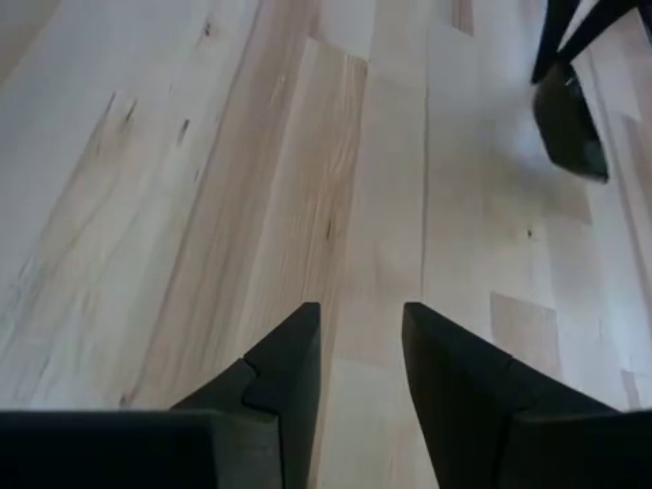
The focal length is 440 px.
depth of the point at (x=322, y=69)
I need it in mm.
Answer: 278 millimetres or so.
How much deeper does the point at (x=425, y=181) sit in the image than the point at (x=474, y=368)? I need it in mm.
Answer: by 196 millimetres
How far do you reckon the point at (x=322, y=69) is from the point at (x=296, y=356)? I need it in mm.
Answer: Straight line: 241 millimetres.
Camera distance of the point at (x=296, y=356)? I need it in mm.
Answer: Estimated at 75 millimetres.
